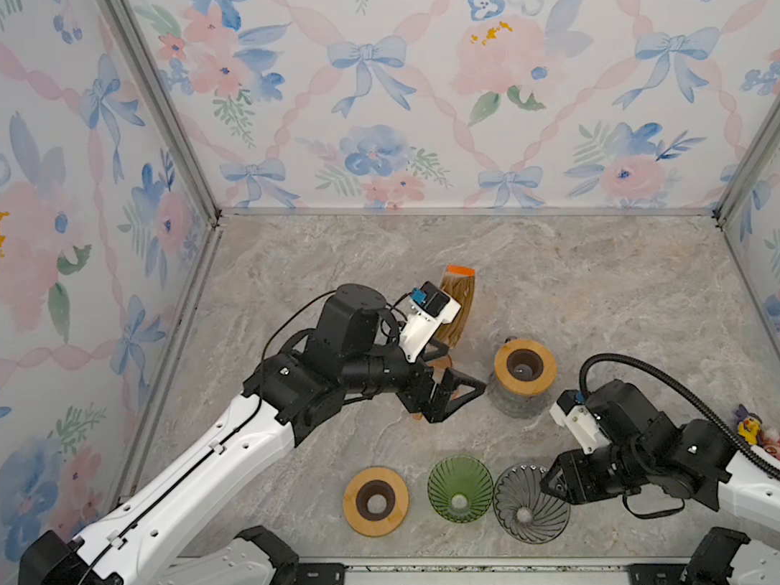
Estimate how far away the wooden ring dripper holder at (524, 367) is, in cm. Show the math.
Physical size: about 9.6 cm
Edge pixels: (504, 387), (544, 347)
Size in the image = sqrt((544 - 504)^2 + (387 - 347)^2) = 57 px
Focal length: about 540 px
Distance from the camera = focal length * physical size / size in the image = 540 * 9.6 / 57 = 90.9 cm
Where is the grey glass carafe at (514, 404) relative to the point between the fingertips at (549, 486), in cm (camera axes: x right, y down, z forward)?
-3.6, -9.2, 11.0
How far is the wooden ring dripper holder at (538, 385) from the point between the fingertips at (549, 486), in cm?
14.9
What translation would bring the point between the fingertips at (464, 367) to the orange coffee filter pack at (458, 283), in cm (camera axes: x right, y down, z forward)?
0.4, -10.6, 29.0
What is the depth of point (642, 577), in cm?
76.6
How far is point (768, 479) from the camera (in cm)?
53.0
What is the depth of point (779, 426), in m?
0.926
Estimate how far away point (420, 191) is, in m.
1.245
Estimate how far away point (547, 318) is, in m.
1.064
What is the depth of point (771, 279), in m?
1.117
